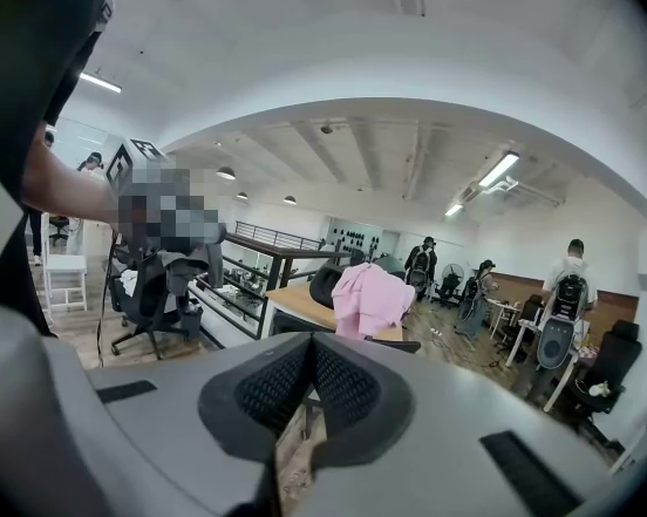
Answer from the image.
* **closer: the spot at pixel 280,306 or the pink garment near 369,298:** the pink garment near 369,298
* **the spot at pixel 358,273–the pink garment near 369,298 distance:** 0.07 meters
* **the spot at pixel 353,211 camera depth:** 5.24 meters
